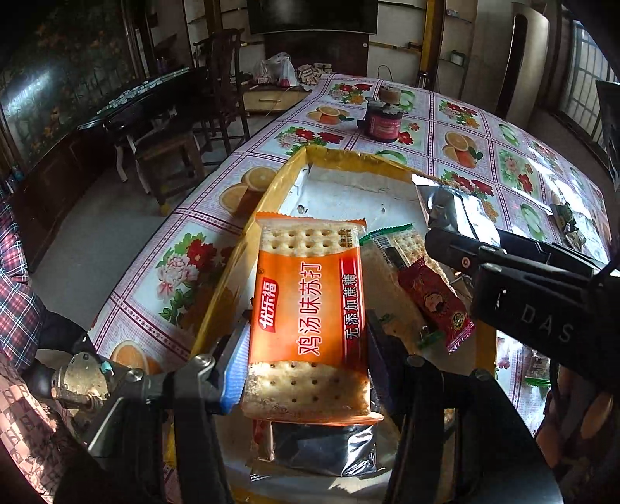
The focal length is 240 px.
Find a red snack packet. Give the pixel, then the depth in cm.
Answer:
(438, 306), 13.7 cm

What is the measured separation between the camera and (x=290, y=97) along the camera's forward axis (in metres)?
1.742

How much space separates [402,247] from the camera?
7.38 inches

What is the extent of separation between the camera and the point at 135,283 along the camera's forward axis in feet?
0.602

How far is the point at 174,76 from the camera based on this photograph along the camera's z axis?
1.068m

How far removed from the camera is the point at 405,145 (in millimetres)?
326

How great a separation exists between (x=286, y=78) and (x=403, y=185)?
2.071 m

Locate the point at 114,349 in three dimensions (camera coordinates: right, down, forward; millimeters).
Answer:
(-167, 81, 144)

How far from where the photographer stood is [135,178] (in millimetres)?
1548

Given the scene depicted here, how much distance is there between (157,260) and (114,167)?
101.30 inches

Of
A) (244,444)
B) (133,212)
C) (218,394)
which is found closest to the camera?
(218,394)

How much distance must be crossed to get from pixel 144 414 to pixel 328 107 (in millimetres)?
495

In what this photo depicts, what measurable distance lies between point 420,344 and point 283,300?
10.5 cm

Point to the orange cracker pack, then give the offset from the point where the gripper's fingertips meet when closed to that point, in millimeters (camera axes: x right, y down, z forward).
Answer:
(308, 310), offset (1, -10, -24)

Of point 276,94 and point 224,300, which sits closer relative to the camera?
point 224,300

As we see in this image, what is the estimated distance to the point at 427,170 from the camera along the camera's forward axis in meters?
0.285

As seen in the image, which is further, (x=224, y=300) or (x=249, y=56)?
(x=249, y=56)

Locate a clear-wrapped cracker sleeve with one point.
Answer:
(391,248)

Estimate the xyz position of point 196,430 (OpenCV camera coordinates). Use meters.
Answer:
(-0.030, 0.046, 0.045)

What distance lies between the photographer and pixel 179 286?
0.184 metres

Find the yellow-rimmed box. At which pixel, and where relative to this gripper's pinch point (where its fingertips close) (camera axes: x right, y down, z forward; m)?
(271, 186), offset (-0.029, -0.091, 0.058)
